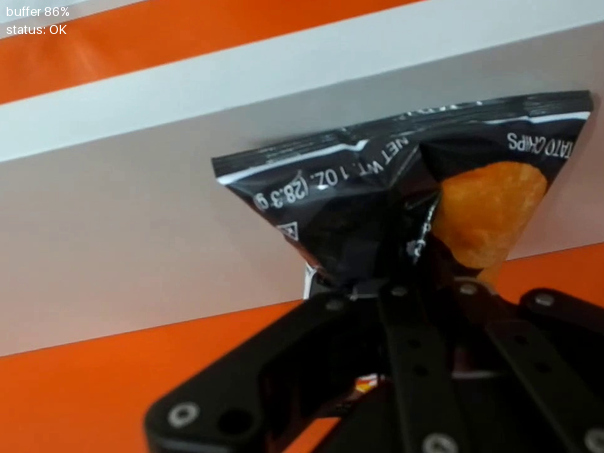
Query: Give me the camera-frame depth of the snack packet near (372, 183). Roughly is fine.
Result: about 136 millimeters
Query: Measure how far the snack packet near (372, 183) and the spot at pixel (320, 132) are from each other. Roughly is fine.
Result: about 26 millimeters
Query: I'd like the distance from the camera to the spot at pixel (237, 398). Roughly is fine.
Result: about 87 millimeters
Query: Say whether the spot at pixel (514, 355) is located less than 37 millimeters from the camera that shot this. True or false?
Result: false
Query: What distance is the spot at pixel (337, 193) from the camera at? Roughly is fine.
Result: about 138 millimeters
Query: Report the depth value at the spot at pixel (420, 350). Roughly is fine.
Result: about 92 millimeters
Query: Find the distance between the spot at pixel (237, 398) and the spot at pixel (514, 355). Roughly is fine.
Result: about 54 millimeters
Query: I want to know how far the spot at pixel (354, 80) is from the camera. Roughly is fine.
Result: about 131 millimeters
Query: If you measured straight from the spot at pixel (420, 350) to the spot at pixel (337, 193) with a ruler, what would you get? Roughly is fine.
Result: about 59 millimeters
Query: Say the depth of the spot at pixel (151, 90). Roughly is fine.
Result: about 148 millimeters
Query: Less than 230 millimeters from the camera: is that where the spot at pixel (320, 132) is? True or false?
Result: true
